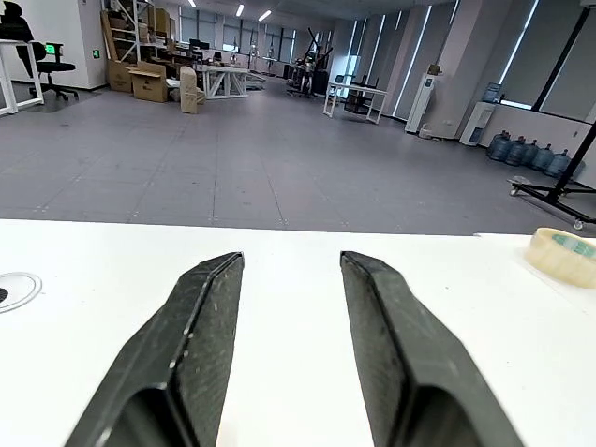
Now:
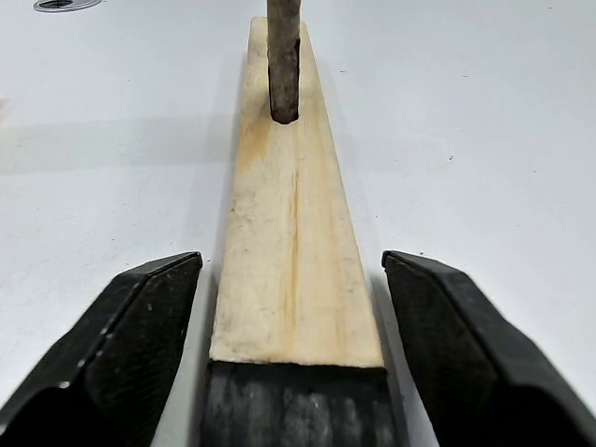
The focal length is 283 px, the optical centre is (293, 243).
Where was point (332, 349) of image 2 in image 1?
out of view
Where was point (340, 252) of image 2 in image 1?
out of view
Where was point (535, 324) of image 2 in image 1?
out of view
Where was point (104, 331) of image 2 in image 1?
on the gripper
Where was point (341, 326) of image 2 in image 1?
out of view
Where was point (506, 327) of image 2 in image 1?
on the gripper
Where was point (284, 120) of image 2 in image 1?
out of view
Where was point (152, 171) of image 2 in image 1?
out of view
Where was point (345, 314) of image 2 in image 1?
out of view
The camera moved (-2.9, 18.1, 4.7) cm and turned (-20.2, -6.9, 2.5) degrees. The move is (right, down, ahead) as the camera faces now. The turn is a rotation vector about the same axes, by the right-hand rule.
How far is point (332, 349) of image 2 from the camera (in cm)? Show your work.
Match in image 1: out of view, so can't triangulate
Estimated depth: about 6.5 cm
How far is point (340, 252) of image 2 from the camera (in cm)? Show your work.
Match in image 1: out of view, so can't triangulate
Estimated depth: about 8.1 cm
